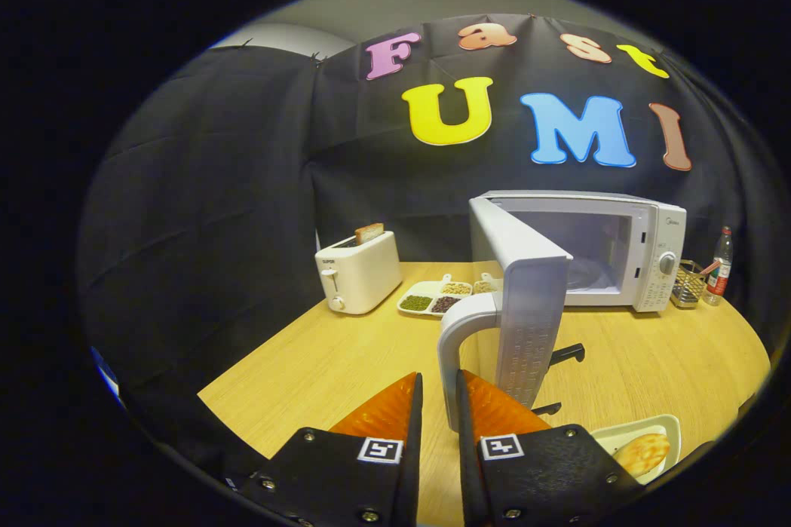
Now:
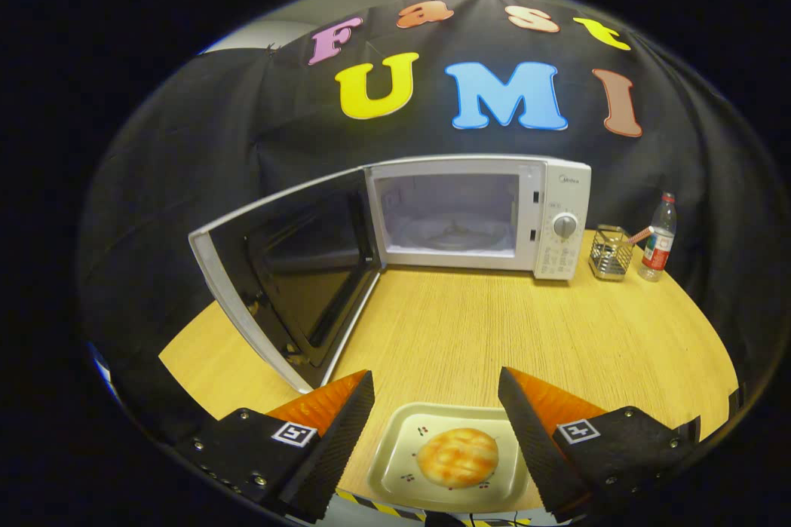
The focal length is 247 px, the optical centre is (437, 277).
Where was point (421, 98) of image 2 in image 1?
[497, 127]
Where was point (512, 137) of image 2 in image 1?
[585, 173]
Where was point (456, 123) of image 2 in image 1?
[535, 157]
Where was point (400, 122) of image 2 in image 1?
[476, 151]
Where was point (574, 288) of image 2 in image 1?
[665, 318]
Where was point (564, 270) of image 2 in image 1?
[660, 302]
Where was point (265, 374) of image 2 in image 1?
hidden
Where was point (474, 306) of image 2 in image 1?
[598, 341]
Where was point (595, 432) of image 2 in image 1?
on the gripper
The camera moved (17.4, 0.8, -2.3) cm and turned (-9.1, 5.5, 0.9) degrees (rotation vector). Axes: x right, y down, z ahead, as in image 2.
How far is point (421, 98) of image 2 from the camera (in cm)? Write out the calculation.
Match in image 1: (497, 127)
Lens distortion: too large to triangulate
Estimated depth: about 56.5 cm
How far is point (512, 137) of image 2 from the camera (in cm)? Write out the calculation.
Match in image 1: (585, 173)
Lens distortion: too large to triangulate
Estimated depth: about 57.8 cm
